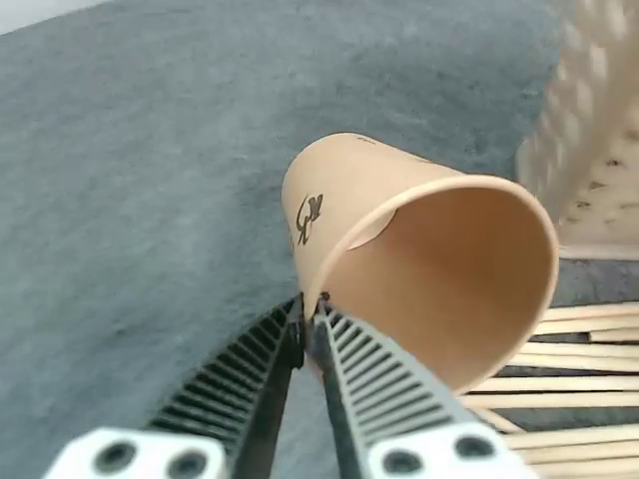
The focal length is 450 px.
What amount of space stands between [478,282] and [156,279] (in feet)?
0.591

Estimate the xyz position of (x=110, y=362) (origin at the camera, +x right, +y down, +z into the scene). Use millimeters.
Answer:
(-114, 68, 246)

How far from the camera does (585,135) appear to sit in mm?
160

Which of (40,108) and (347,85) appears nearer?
(347,85)

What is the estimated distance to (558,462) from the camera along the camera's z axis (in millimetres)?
191

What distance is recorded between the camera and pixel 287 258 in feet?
0.824

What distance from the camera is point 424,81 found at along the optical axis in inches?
11.11

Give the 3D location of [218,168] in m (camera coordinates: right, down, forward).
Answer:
(-0.064, -0.044, 0.285)

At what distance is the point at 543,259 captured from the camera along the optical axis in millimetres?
139

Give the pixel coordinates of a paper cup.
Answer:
(429, 250)

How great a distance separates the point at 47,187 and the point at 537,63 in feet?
1.063

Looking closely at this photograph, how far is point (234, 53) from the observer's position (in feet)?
1.061

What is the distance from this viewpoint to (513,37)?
11.14 inches

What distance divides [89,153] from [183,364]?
0.169 metres

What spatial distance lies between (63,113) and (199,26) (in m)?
0.119

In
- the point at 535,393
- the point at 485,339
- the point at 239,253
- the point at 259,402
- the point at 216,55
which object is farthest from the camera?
the point at 216,55

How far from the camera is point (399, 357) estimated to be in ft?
0.325

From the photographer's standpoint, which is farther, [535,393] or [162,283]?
[162,283]
